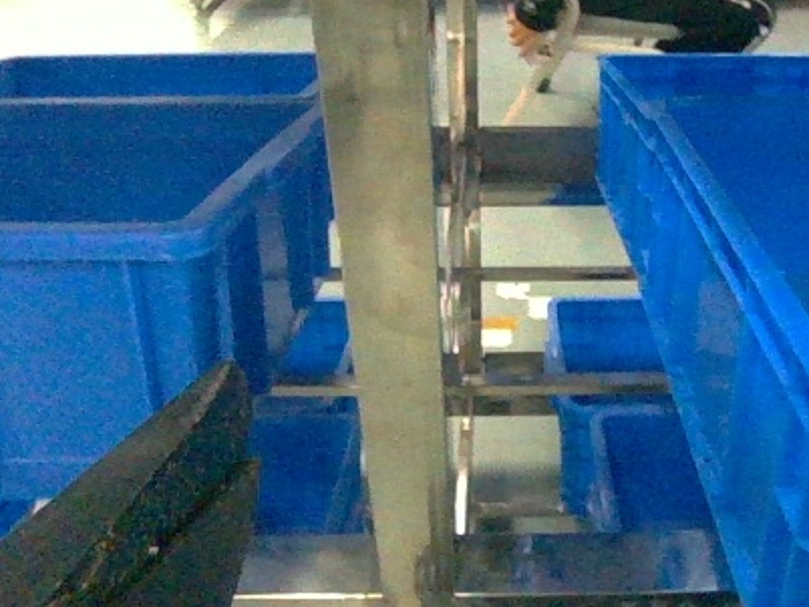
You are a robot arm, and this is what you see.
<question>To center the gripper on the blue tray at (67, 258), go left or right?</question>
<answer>left</answer>
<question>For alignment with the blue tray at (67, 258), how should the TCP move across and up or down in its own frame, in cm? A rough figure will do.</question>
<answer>left 24, then down 16</answer>
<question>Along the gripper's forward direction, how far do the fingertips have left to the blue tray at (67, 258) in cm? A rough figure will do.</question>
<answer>27</answer>
